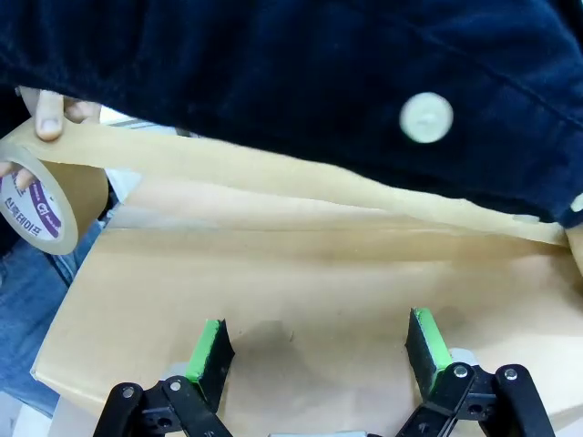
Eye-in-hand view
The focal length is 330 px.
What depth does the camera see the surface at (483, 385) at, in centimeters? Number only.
8.4

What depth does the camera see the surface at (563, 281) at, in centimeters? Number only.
16.2

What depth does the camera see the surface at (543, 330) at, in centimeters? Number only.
14.3

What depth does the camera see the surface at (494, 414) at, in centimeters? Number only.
7.7

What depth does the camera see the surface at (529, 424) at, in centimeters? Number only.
5.9

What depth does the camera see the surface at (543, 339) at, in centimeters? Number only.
13.9

